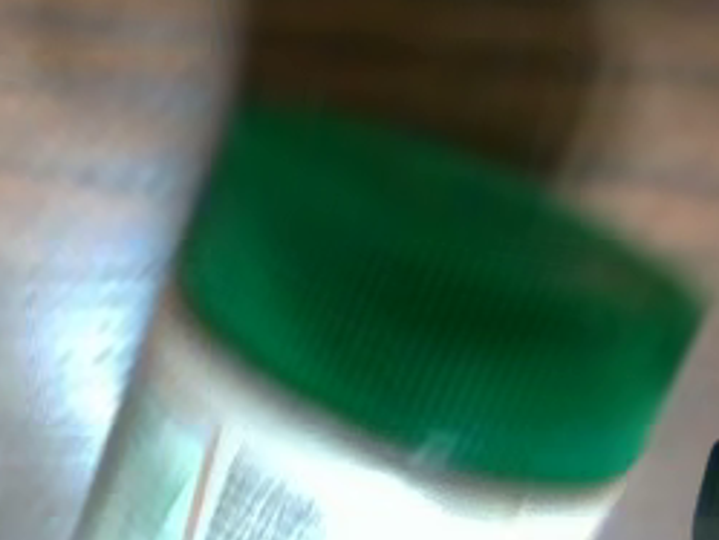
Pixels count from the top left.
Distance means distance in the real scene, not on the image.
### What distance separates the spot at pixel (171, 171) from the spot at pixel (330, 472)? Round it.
0.07 m.

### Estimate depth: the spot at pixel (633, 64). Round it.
0.16 m.

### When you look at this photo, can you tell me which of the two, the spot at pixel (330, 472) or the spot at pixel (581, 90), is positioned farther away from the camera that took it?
The spot at pixel (581, 90).

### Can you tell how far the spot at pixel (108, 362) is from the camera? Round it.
0.17 m.

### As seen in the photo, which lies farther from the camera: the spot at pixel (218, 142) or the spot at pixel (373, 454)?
The spot at pixel (218, 142).

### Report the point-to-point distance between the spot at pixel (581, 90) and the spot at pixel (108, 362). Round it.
0.10 m.

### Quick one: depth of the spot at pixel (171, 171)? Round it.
0.16 m.

